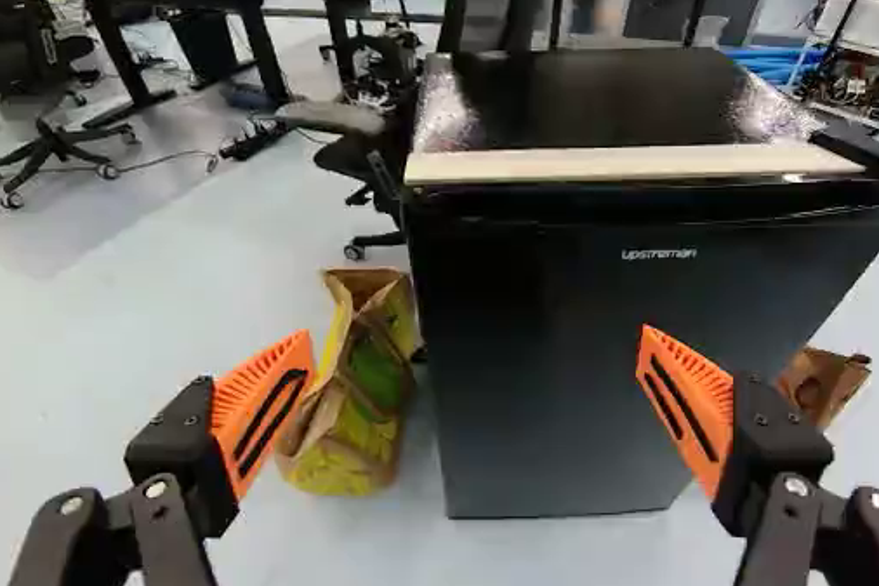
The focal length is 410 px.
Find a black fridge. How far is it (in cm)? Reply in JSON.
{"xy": [596, 195], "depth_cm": 35.5}
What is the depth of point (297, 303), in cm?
130.6
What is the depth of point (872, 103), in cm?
206.7
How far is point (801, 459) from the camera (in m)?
0.113
